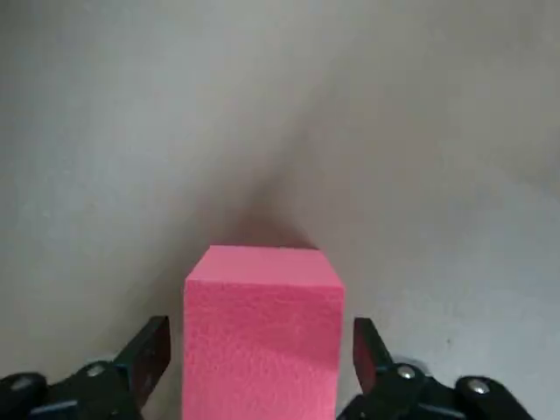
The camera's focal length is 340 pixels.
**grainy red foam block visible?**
Yes.

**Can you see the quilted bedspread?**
No.

